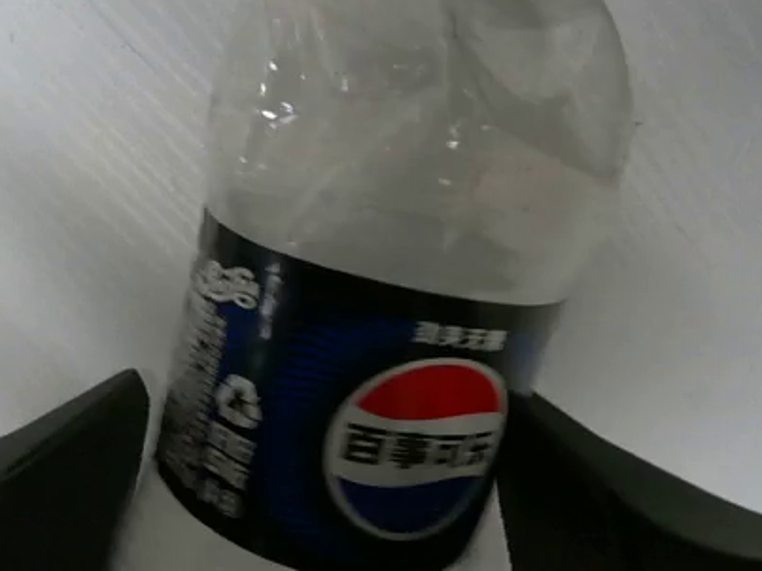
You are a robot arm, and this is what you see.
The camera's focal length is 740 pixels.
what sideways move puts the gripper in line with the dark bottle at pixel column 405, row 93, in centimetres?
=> 1.3 centimetres right
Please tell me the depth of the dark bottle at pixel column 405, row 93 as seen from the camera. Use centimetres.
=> 9.0 centimetres
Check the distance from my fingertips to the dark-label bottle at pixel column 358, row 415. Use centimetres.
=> 5.7 centimetres
